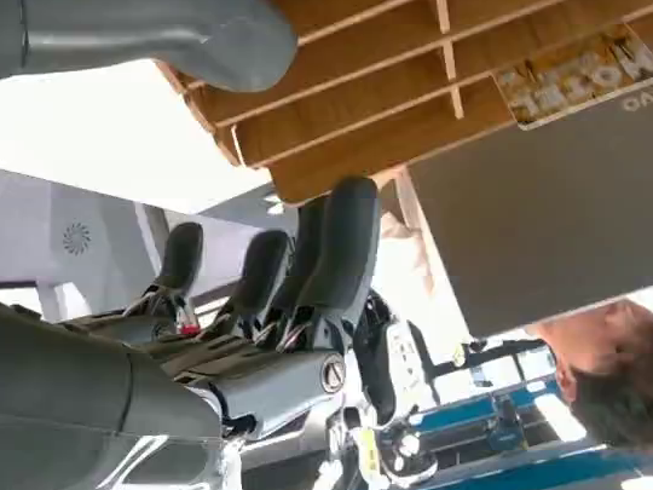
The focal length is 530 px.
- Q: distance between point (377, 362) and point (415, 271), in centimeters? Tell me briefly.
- 121.3 cm or so.
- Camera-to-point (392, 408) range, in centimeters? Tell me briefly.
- It's about 209.6 cm away.
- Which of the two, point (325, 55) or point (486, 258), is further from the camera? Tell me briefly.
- That would be point (486, 258).
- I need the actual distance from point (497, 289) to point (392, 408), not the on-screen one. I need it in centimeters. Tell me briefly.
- Roughly 186.2 cm.
